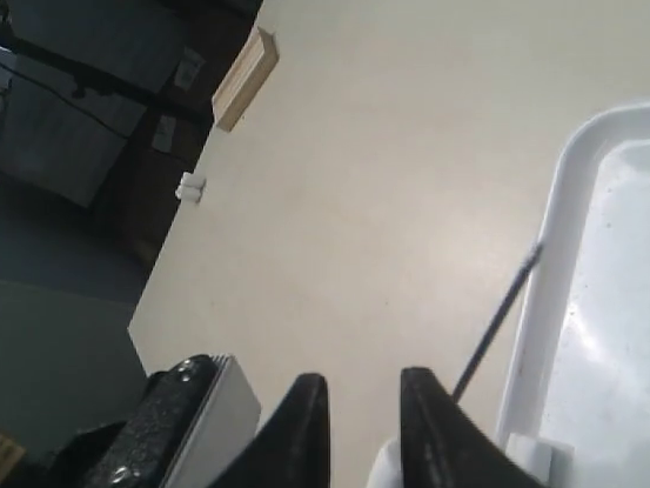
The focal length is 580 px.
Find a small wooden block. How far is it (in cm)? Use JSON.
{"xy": [256, 59], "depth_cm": 62.4}
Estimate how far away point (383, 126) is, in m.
0.44
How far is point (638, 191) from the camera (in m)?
0.26
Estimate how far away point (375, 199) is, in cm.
42.0
